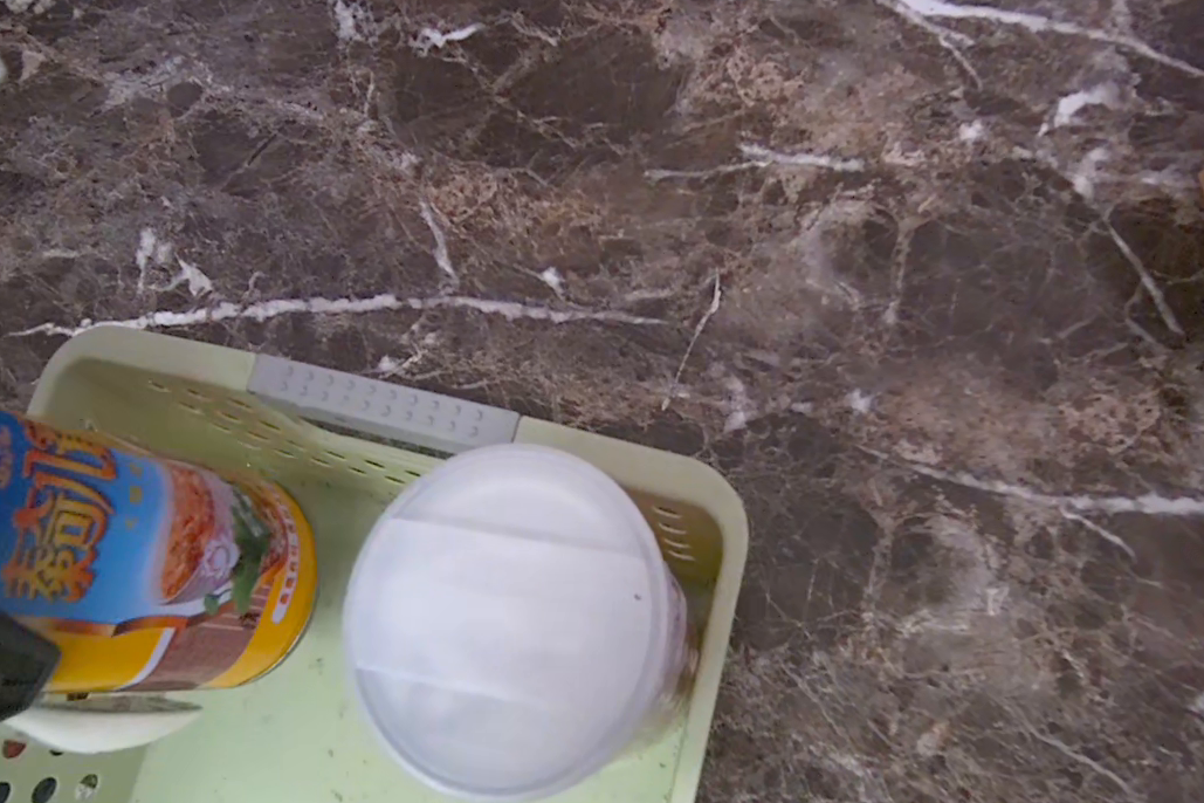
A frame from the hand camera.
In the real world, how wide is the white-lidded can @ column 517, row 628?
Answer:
2.6 in
